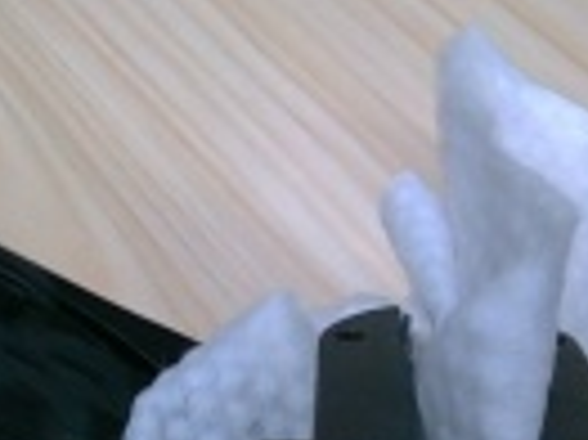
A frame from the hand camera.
The range from the camera to the surface at (240,6) is 21.5 cm.
The surface at (60,258) appears at a camera distance of 17.1 cm.
The distance between the lens and the surface at (56,163) is 18.5 cm.
